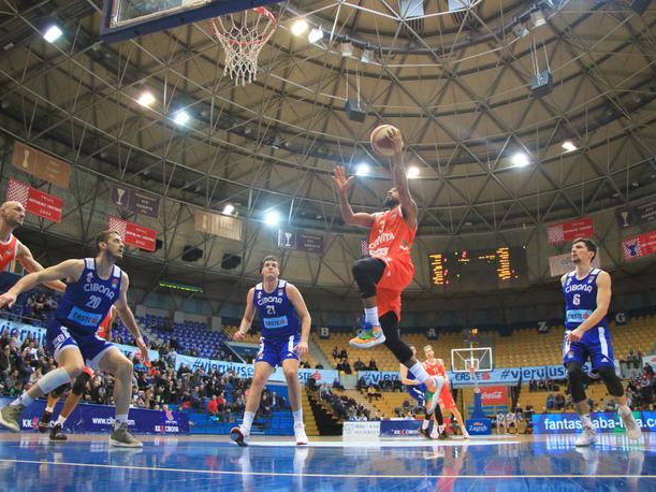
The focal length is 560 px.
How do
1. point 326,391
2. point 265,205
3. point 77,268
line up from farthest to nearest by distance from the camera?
1. point 265,205
2. point 326,391
3. point 77,268

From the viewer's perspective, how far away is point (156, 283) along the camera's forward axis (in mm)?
28736

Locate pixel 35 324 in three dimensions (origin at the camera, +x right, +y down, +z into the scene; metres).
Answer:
(-10.32, 2.79, 19.60)

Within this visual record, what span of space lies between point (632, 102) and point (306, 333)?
874 inches

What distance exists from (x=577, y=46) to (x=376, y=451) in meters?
19.1

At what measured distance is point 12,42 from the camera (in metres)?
16.9

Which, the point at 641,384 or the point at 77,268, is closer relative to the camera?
the point at 77,268

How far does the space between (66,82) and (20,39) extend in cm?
467

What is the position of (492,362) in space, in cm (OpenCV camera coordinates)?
(847, 601, 2882)

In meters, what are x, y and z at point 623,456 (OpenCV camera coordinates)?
(2.26, 1.61, 4.29)

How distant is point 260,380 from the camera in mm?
6540

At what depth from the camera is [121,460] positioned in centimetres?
379

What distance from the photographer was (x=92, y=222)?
82.7 ft

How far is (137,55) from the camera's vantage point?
20830 millimetres

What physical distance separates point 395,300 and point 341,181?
1.36m

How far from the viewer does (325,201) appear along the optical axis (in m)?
28.0

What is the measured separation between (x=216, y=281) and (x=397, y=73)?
15593 mm

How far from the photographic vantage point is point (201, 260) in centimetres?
2905

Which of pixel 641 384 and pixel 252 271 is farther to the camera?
pixel 252 271

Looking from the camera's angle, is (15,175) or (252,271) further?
(252,271)

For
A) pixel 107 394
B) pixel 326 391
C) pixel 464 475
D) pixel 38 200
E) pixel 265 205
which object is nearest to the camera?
pixel 464 475

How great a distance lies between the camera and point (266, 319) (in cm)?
694

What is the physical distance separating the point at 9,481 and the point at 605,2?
19752mm
